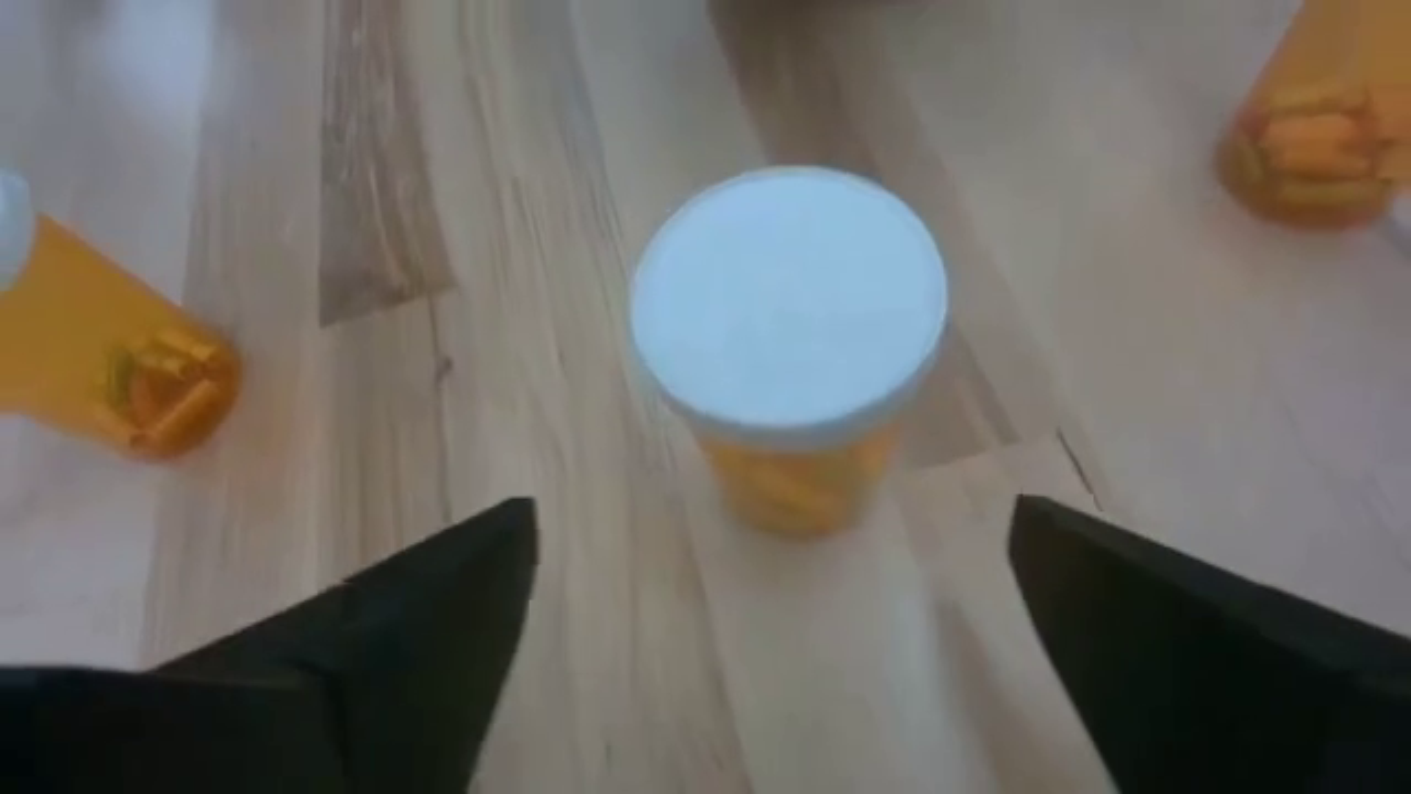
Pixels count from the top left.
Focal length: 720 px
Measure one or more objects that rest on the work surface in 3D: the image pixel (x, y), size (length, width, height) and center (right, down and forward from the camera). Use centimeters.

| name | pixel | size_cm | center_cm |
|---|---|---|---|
| orange pill bottle | [790, 316] | [4.4, 4.3, 6.3] | [1.6, -0.2, 13.3] |

